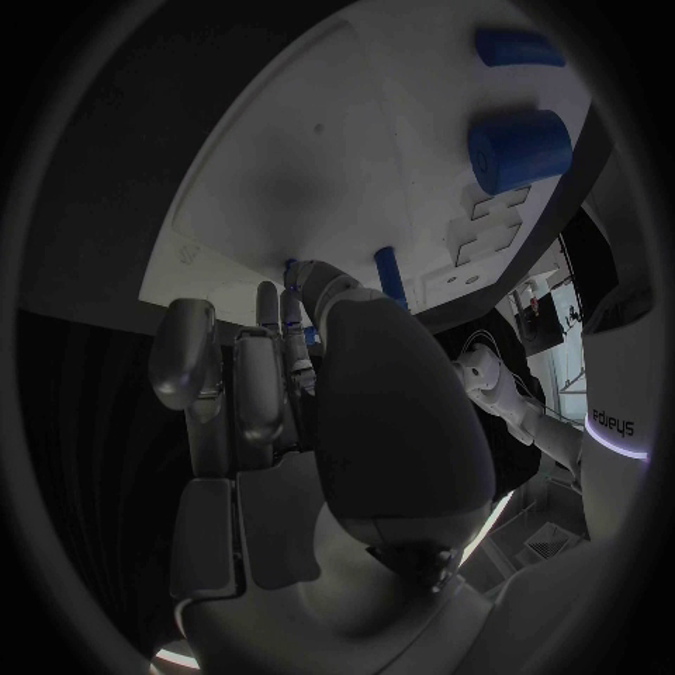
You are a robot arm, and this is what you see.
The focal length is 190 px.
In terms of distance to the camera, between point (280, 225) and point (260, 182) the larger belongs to point (280, 225).
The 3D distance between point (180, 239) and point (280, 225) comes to 7 cm.
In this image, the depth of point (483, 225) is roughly 12 cm.
